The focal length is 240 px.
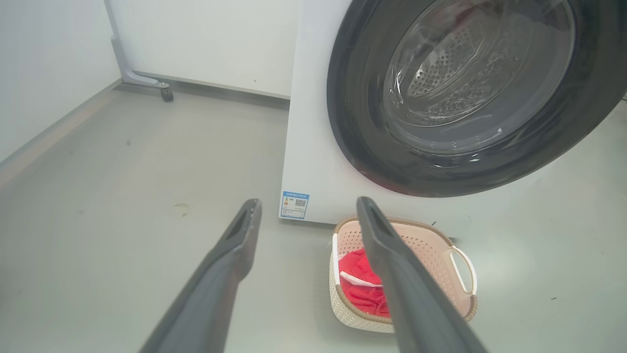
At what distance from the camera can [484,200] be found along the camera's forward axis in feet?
2.048

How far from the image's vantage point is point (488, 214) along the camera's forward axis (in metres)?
0.665

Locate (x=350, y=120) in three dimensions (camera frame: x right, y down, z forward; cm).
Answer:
(6.6, -12.2, 43.3)

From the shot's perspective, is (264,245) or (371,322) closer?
(371,322)

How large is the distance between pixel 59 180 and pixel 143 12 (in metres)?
0.701

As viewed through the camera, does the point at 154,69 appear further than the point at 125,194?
Yes

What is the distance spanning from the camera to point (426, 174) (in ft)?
1.691

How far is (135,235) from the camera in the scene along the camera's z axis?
62.8 cm

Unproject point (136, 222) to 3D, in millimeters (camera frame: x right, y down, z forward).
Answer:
(-493, 96, 654)

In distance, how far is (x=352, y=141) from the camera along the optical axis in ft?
1.524

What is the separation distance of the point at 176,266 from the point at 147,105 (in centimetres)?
85.0

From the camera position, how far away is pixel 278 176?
85.9 cm

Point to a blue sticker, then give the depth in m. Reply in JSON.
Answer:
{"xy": [294, 204], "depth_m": 0.662}

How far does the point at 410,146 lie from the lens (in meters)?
0.496

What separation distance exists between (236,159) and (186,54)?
55.5 cm

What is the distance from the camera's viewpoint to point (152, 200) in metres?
0.713

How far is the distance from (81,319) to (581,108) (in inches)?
40.51

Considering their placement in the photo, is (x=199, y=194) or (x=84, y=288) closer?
(x=84, y=288)
